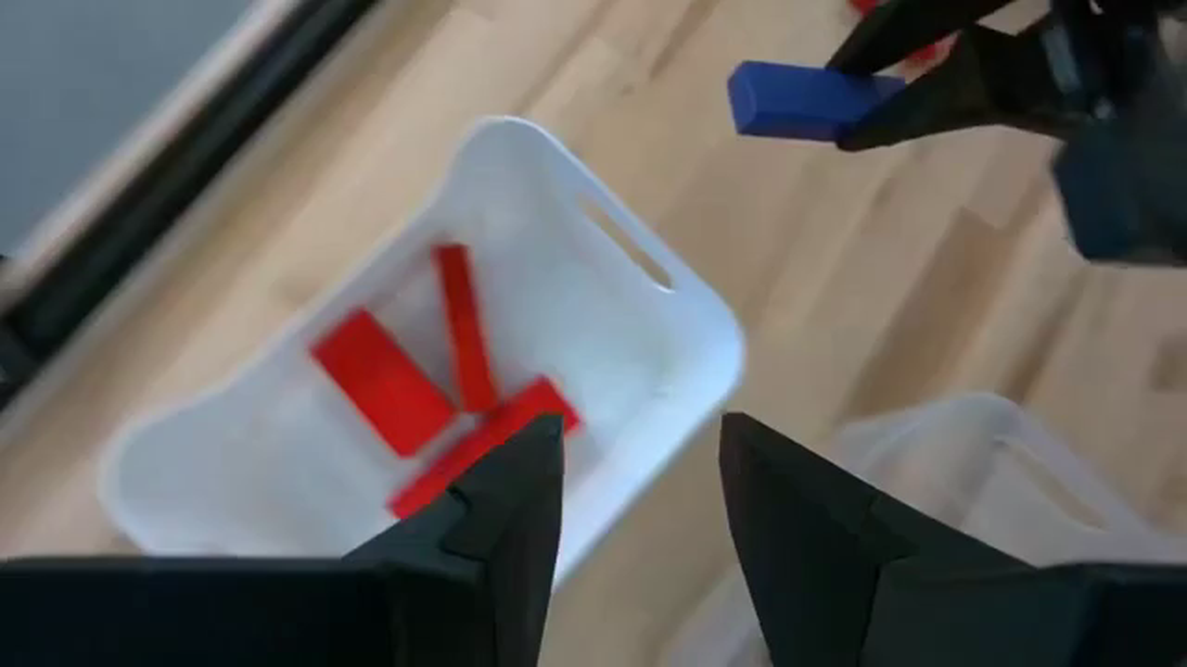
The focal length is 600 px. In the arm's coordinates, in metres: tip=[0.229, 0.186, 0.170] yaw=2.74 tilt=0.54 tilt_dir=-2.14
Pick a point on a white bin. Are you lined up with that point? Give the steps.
White bin: pixel (612, 278)
Going straight down, the gripper lands at: (581, 448)
Error right in the picture: about 0.016 m
Error up in the picture: about 0.084 m
Picture right, in the arm's axes = (cos(yaw), sin(yaw)) = (cos(2.74), sin(2.74)) = (-0.920, 0.391)
Picture up, in the arm's axes = (-sin(yaw), cos(yaw)) = (-0.391, -0.920)
Move = error right * picture right + error up * picture up = 0.016 * (-0.920, 0.391) + 0.084 * (-0.391, -0.920) = (-0.048, -0.071) m
Goal = tip + move = (0.229, 0.186) + (-0.048, -0.071) = (0.181, 0.115) m
Distance to move = sqrt((-0.048)^2 + (-0.071)^2) = 0.086 m
Lined up (within 0.02 m)? 0.086 >= 0.02, so no
